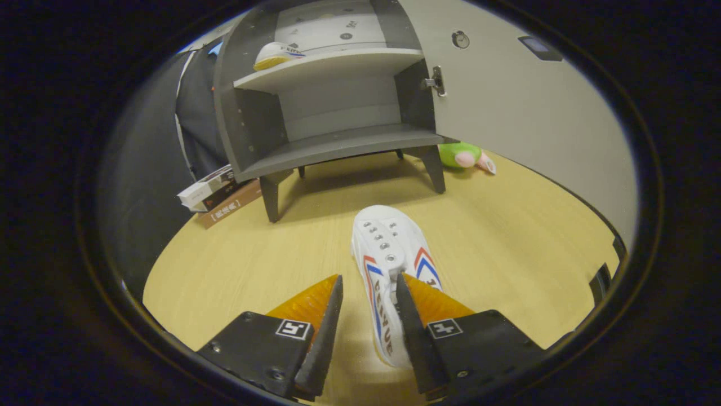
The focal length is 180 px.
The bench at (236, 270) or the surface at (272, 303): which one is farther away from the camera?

the bench at (236, 270)

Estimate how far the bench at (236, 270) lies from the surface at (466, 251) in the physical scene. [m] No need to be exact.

0.32 m

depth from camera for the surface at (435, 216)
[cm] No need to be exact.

28 cm

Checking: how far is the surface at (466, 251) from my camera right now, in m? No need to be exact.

0.21 m

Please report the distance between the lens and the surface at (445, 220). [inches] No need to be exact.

11 in

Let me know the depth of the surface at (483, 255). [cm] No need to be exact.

19 cm

